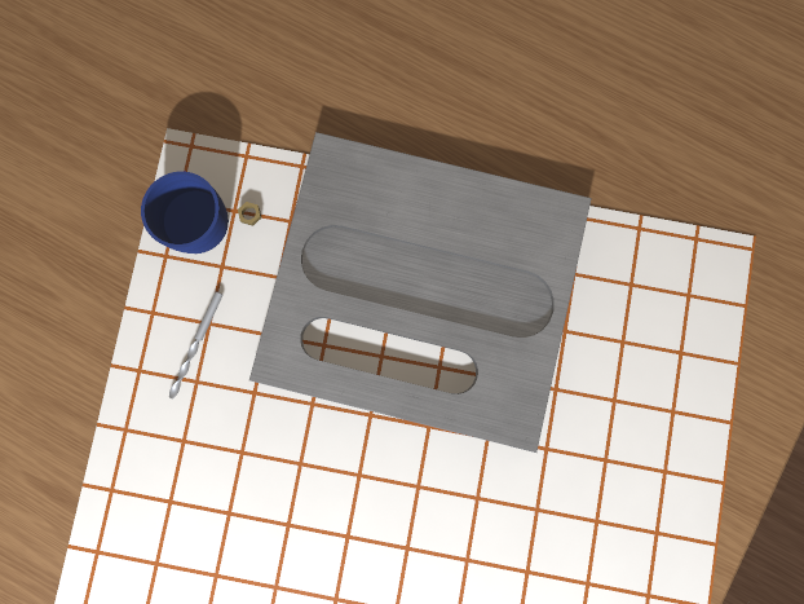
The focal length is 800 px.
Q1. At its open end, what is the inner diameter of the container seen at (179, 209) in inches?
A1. 1.6 inches

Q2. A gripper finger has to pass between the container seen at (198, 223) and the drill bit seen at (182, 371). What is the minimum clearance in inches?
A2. 1.0 inches

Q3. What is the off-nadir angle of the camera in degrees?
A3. 5°

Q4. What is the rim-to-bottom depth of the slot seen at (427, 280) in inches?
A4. 0.3 inches

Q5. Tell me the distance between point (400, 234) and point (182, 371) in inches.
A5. 6.2 inches

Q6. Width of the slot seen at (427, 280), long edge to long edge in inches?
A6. 1.6 inches

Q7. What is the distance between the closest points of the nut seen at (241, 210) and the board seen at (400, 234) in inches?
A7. 0.8 inches

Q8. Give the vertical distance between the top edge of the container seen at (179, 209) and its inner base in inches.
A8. 1.4 inches

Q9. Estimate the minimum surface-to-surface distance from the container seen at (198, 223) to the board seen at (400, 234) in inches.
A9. 1.5 inches

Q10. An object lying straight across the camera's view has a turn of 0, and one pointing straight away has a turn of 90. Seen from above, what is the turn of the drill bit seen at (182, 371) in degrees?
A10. 67°

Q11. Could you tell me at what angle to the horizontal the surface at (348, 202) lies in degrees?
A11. 0°

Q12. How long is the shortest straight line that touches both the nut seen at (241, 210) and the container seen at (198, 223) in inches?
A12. 0.3 inches

